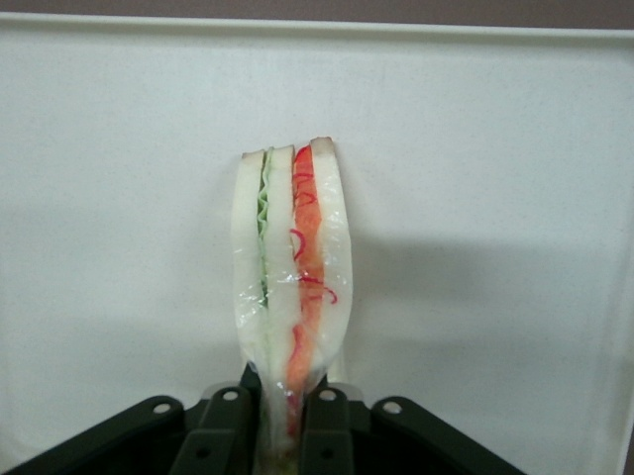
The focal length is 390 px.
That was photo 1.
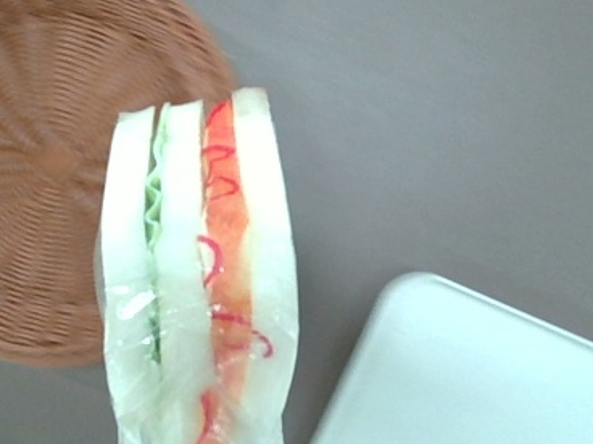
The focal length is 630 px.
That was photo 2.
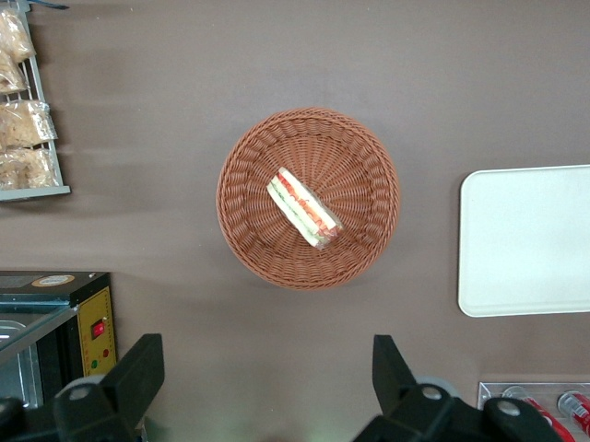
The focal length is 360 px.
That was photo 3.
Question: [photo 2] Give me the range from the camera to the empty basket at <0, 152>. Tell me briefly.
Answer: About 46.6 centimetres from the camera.

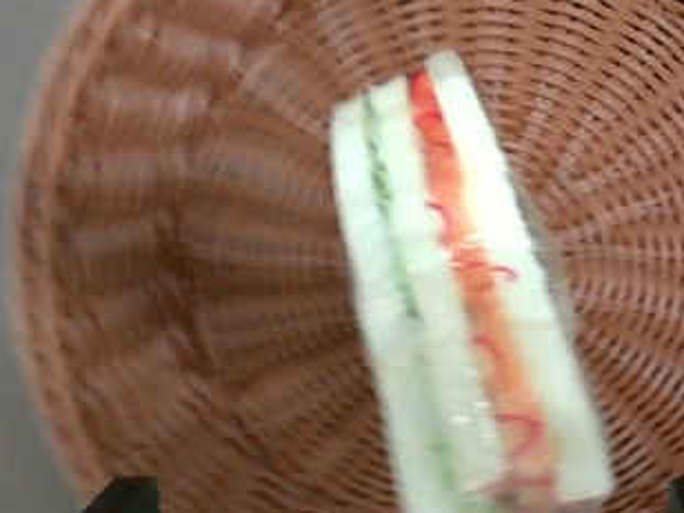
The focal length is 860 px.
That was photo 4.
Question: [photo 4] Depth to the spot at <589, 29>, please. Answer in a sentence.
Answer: I'd estimate 28.4 centimetres.

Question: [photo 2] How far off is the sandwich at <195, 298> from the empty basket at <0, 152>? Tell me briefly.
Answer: Approximately 38.7 centimetres.

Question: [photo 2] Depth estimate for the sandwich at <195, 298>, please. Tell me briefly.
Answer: 14.5 centimetres from the camera.

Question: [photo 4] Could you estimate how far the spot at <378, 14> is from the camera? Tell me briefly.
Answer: About 29.4 centimetres from the camera.

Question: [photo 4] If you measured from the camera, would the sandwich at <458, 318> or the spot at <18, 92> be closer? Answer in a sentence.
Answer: The closer one is the sandwich at <458, 318>.

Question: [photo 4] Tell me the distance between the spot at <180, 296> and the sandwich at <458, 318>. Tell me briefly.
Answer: Roughly 13.1 centimetres.

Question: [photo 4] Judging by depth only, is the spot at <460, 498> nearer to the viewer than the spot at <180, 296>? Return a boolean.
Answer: True

